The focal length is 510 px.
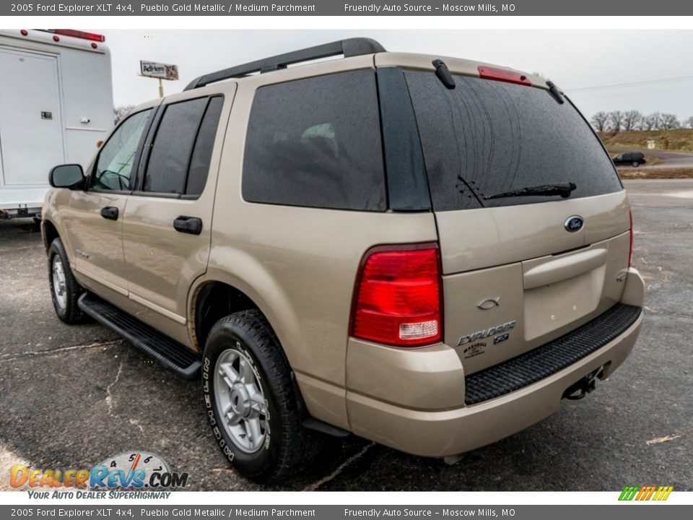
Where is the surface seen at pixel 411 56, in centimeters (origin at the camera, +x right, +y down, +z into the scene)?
(27, -83, 208)

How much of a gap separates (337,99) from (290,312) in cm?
92

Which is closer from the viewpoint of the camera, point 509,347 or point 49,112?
point 509,347

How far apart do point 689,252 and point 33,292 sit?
29.7ft

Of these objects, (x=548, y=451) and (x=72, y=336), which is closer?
(x=548, y=451)

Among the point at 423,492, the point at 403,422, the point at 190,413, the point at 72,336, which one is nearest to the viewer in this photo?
the point at 403,422

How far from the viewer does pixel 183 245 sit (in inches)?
110

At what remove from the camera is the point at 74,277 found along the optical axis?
4.50m

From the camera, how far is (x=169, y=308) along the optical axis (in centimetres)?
304

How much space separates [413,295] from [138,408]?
2233mm

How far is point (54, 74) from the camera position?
8.44 m

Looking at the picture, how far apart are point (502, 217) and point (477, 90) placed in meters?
0.62

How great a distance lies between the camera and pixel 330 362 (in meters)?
2.03

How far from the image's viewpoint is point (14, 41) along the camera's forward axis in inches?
311

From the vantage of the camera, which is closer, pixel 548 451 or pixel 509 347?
pixel 509 347

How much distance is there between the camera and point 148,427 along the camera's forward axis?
300 centimetres

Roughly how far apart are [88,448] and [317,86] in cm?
226

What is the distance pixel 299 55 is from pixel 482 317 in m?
1.54

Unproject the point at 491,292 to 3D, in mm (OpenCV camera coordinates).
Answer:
(570, 129, 2008)

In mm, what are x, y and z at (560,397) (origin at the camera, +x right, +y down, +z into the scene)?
(925, 594, 2203)

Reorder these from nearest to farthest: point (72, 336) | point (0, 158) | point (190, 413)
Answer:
point (190, 413) → point (72, 336) → point (0, 158)

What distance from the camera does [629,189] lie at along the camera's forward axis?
22.1 meters

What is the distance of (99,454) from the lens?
2723 millimetres
